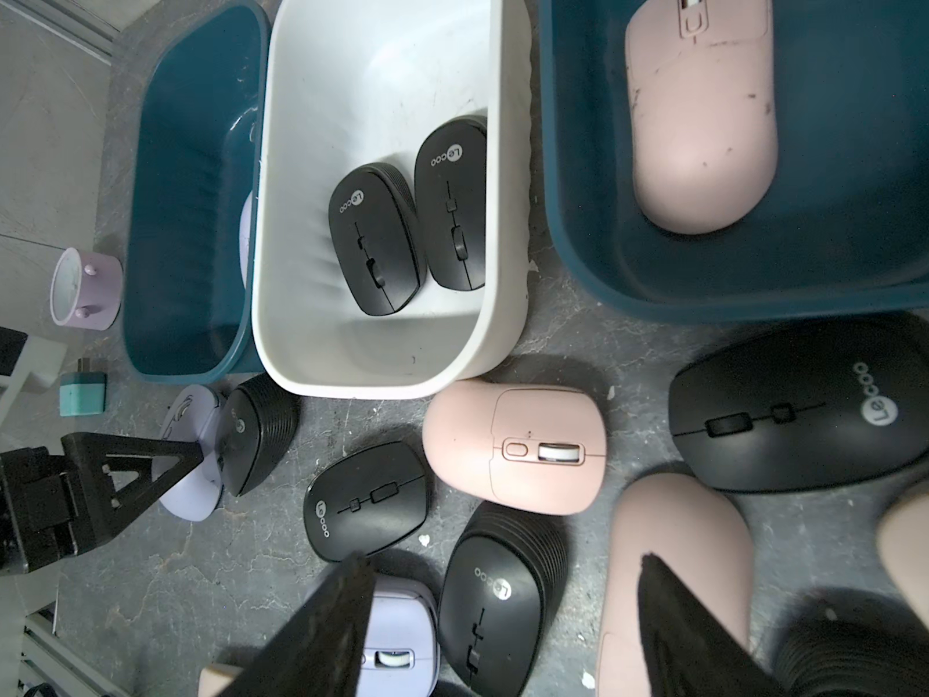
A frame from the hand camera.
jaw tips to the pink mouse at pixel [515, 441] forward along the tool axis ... 8.6 cm.
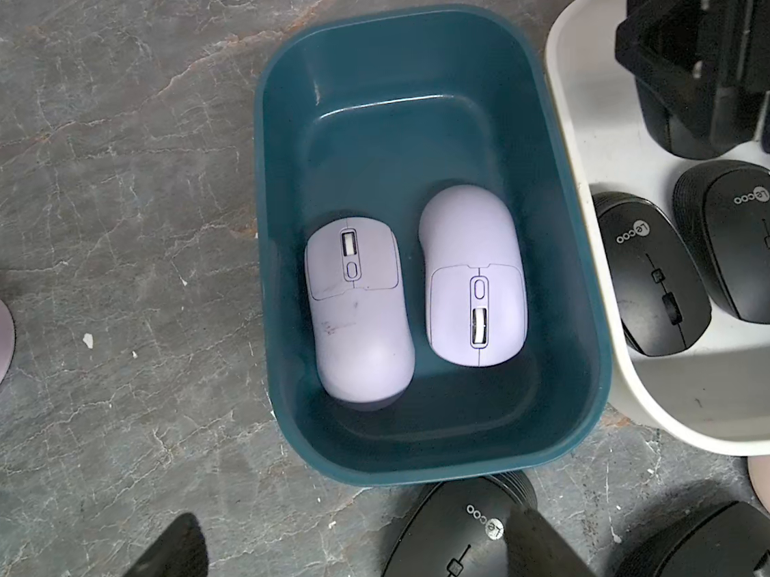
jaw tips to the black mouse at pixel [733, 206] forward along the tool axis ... 19.4 cm.
